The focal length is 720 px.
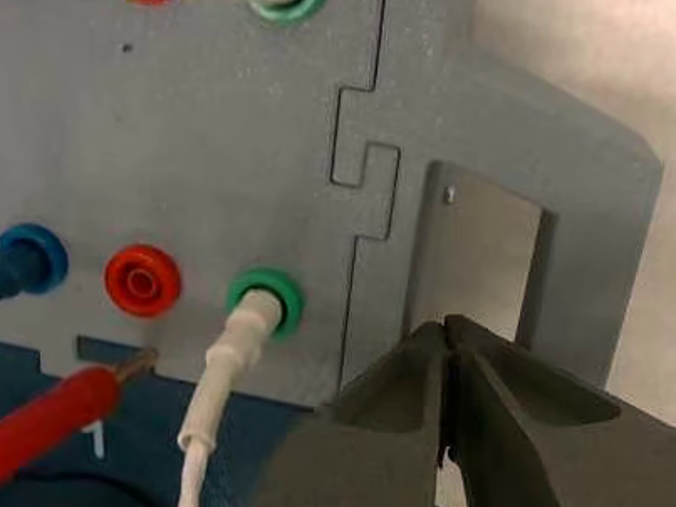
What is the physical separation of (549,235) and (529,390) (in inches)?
1.12

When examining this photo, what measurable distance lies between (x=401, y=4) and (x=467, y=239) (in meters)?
0.113

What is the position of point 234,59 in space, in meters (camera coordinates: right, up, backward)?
(-0.016, 0.031, -0.115)

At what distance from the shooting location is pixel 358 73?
4.37 inches

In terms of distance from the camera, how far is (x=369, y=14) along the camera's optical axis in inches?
4.21

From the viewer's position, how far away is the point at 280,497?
0.243 ft

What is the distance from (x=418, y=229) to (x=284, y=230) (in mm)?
23

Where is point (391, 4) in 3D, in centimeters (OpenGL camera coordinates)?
(0.8, 3.8, -10.6)

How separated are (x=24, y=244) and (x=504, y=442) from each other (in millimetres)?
93

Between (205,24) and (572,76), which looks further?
(572,76)

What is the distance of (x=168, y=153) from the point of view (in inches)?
4.90

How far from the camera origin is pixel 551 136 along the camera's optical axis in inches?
4.29

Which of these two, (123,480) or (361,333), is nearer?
(361,333)

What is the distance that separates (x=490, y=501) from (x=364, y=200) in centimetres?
5.1

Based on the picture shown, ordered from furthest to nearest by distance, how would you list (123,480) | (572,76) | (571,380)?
(572,76)
(123,480)
(571,380)

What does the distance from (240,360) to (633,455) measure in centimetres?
6.5

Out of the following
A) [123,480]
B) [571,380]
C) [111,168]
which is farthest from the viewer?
[123,480]

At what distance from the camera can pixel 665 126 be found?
0.610 ft

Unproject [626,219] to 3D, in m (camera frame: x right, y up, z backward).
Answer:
(0.047, 0.006, -0.112)

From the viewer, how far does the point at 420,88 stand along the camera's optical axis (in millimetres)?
110

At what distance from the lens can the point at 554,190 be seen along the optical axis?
11.2cm

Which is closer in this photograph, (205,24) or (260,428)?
(205,24)

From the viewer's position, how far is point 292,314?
0.129 meters
